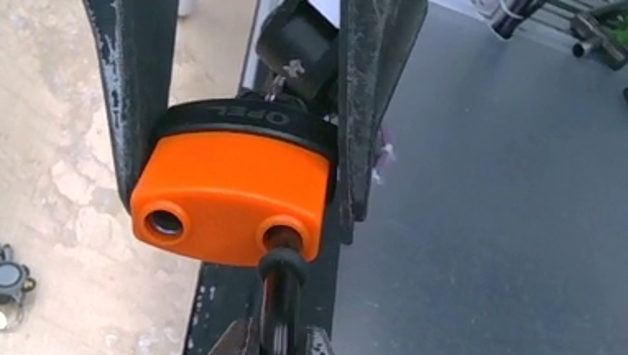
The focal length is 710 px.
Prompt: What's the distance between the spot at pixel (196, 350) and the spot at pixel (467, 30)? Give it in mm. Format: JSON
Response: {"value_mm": 531}

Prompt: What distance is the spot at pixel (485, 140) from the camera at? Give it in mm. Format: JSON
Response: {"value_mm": 768}

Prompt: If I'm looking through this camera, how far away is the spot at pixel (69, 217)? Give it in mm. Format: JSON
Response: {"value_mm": 553}

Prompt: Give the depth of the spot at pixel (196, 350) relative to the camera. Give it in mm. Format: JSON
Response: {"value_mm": 527}

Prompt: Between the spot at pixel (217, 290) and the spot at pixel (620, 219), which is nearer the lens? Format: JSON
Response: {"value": "spot at pixel (217, 290)"}

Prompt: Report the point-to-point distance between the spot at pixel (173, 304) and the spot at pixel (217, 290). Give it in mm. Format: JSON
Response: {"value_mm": 37}

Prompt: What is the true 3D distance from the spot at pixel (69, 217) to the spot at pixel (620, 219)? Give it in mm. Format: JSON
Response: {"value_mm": 579}

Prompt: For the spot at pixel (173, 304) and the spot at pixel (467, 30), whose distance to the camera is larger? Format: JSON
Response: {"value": "spot at pixel (467, 30)"}

